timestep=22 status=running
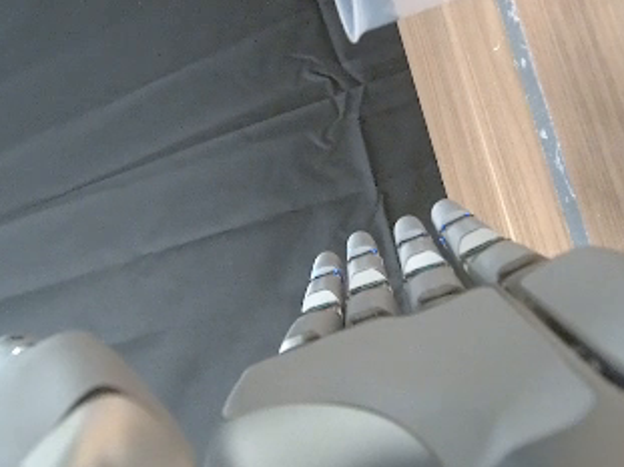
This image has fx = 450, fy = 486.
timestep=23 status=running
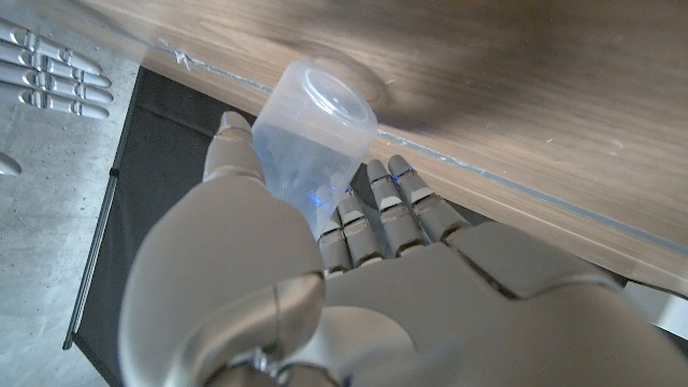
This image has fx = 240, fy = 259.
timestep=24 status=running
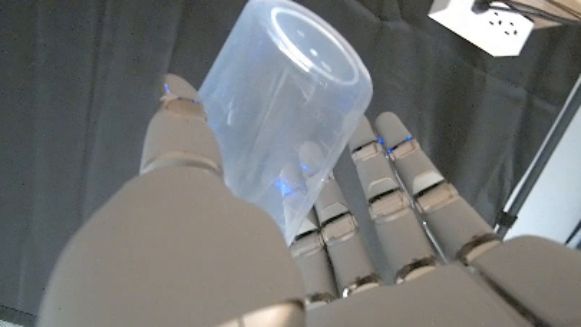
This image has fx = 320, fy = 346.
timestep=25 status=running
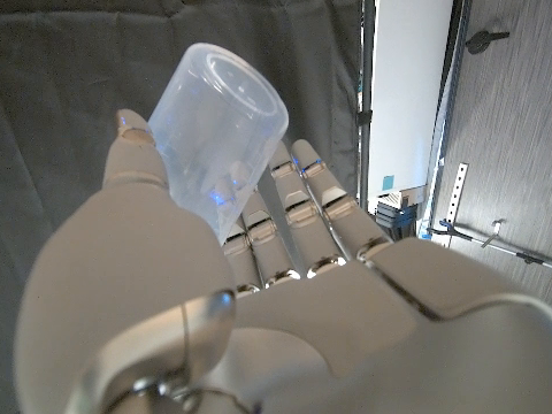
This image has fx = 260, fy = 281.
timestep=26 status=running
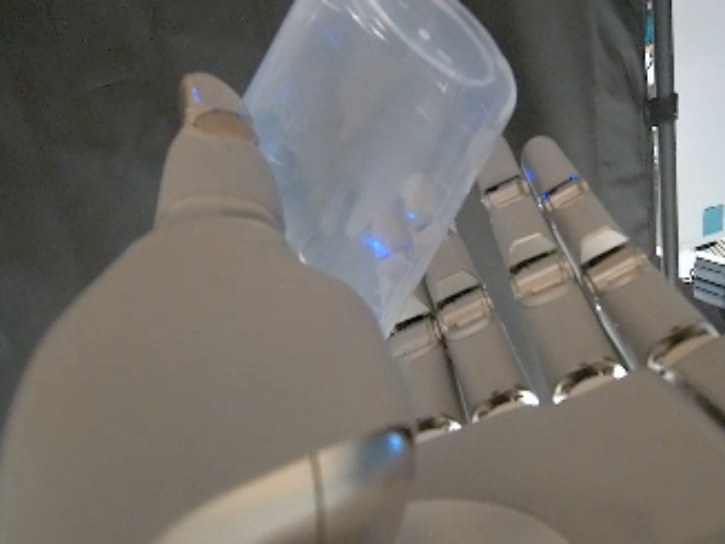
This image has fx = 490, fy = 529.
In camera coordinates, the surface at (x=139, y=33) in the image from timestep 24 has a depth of 553 millimetres.
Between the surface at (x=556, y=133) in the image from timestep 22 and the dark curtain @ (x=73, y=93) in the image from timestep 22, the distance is 564 millimetres.
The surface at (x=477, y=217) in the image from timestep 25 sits 1414 millimetres from the camera.
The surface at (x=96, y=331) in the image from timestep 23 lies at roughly 802 millimetres from the camera.
